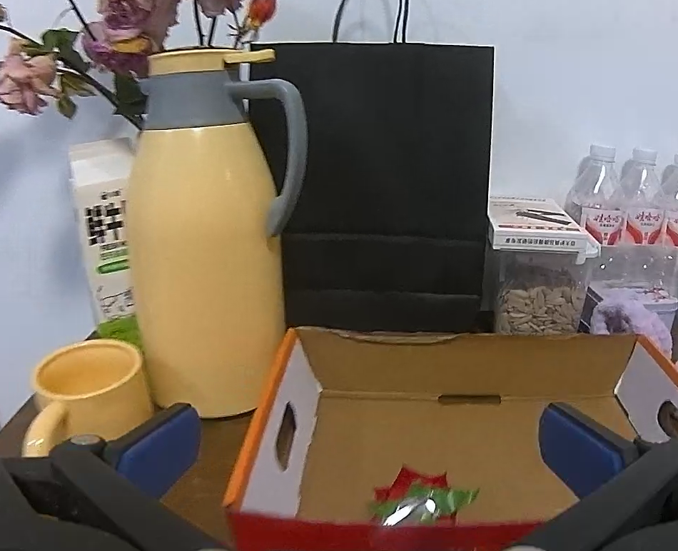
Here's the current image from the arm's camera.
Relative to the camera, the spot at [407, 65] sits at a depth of 19.8 inches.
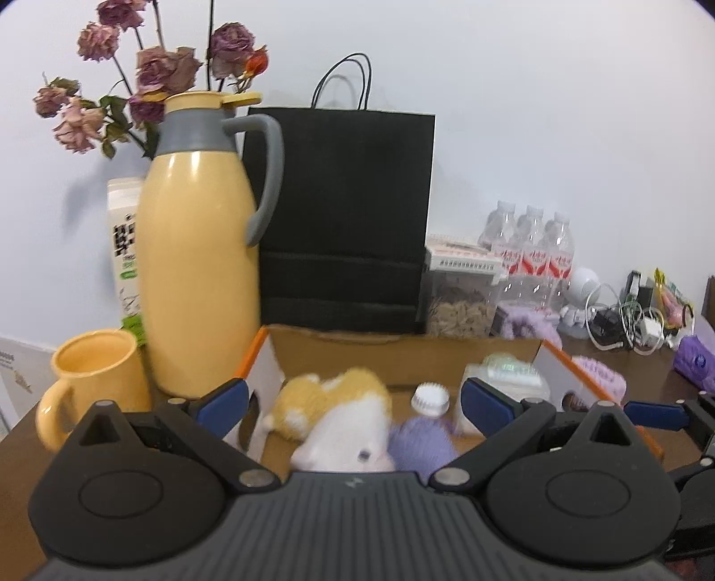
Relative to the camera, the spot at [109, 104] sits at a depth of 12.4 inches.
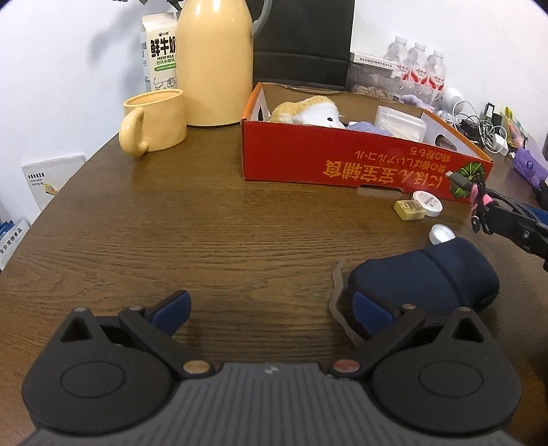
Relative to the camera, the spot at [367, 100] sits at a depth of 16.1 inches.
